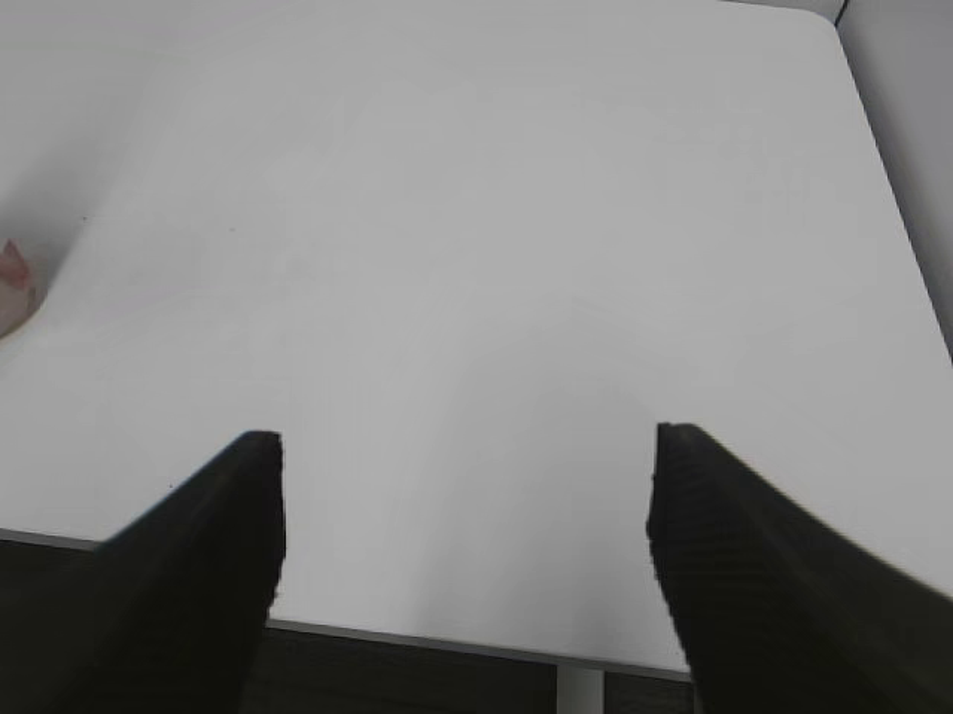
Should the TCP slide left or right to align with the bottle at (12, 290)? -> Left.
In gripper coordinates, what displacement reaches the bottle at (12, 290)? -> Left by 9.6 in; down by 2.8 in; forward by 11.0 in.
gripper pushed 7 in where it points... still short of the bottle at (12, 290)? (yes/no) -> Yes.
